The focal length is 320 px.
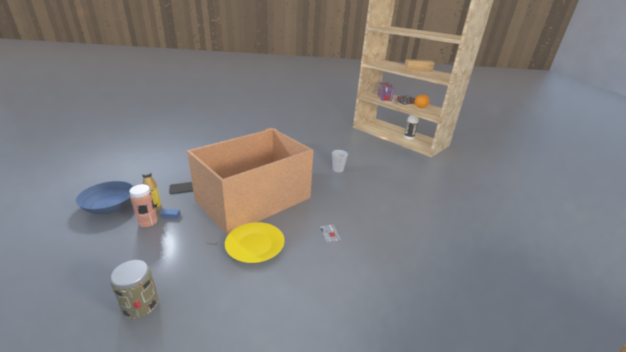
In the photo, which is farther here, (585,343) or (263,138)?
(263,138)

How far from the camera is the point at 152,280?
2.634ft

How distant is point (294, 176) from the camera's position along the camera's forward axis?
3.909 feet

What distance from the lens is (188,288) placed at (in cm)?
89.0

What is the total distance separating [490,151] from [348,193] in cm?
101.8

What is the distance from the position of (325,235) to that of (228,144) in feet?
1.703

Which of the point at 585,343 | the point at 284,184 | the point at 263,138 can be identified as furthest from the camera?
the point at 263,138

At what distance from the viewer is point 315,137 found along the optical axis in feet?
6.073

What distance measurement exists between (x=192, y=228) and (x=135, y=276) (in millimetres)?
354

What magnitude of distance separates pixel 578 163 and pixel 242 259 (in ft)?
6.199

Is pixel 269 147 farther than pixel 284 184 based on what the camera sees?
Yes

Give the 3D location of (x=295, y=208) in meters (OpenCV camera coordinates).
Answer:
(-0.067, 0.128, 1.243)

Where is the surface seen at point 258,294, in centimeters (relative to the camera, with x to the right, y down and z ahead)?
(-15.4, 33.2, 88.5)

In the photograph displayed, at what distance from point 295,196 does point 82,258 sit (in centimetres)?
71.4

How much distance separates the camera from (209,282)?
0.911 m

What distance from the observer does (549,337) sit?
0.821 meters

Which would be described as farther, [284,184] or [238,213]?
[284,184]

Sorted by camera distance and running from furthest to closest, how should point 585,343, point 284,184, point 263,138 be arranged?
point 263,138
point 284,184
point 585,343

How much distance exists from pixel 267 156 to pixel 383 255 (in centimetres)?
66.0

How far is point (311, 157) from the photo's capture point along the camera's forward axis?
3.983 ft

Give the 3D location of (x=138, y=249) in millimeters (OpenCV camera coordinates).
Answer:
(-556, 235, 1005)

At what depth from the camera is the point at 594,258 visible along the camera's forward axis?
109.3 centimetres

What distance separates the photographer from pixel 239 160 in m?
1.304
